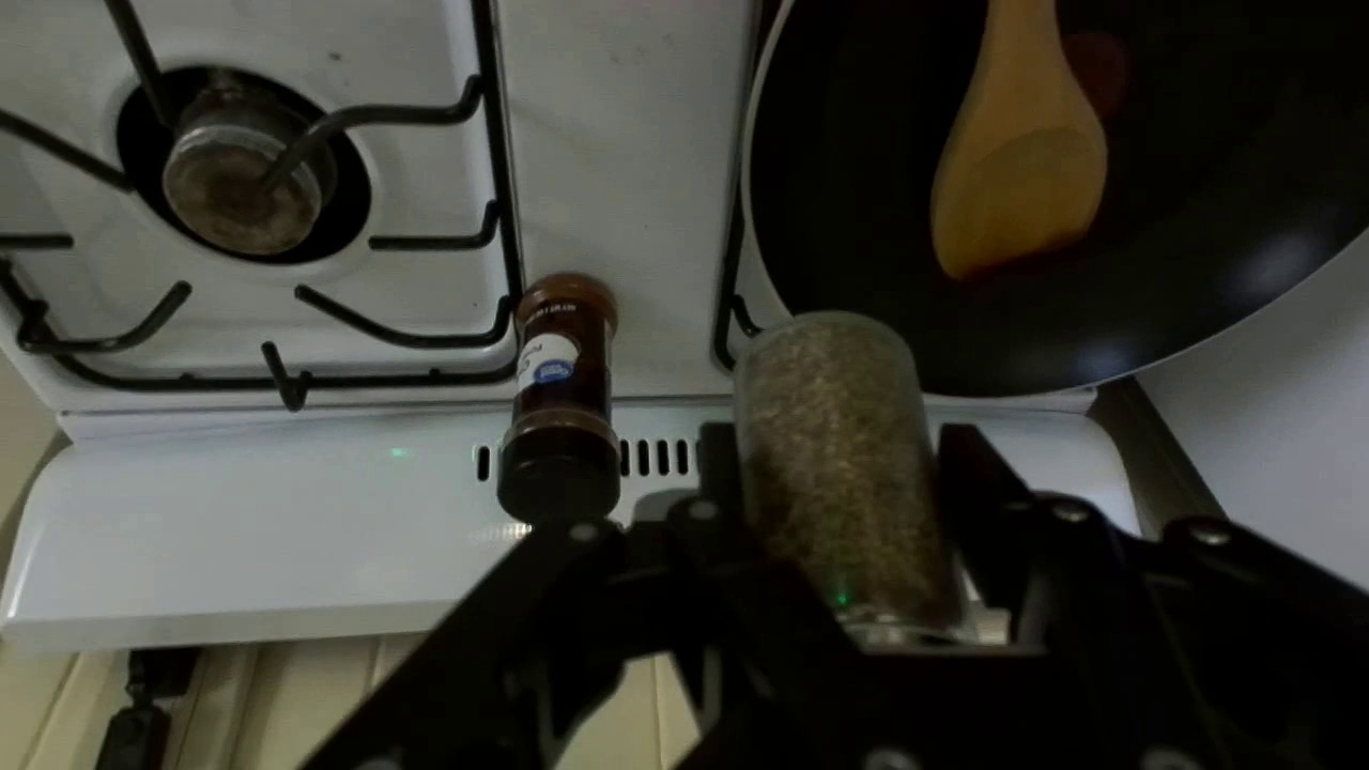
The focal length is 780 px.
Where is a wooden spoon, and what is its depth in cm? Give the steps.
Pixel: (1021, 191)
Endpoints: (948, 139), (1105, 139)
Size in the image = 1105 − 948 = 157 px
Physical size ≈ 6.2 cm
Depth = focal length × physical size ÷ size in the image = 780 × 6.2 ÷ 157 = 30.8 cm
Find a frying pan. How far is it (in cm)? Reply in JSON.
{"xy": [1198, 245], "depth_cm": 33.2}
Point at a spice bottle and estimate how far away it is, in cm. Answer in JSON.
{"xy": [841, 417], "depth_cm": 15.5}
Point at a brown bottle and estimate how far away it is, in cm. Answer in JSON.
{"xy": [564, 397], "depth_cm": 33.1}
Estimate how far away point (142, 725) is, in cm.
39.9
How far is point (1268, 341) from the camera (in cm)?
44.6
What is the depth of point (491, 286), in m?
0.392
